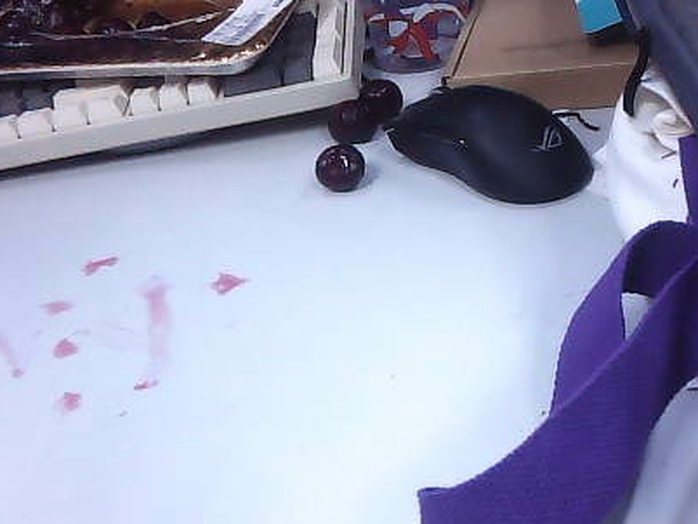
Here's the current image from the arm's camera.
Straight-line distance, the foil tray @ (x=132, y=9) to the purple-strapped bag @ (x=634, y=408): 49.5 cm.
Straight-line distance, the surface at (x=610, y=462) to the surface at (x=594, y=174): 23.7 cm.
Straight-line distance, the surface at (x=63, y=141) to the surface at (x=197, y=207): 11.4 cm.
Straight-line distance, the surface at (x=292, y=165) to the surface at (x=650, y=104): 23.0 cm.
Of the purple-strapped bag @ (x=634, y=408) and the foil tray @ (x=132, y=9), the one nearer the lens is the purple-strapped bag.
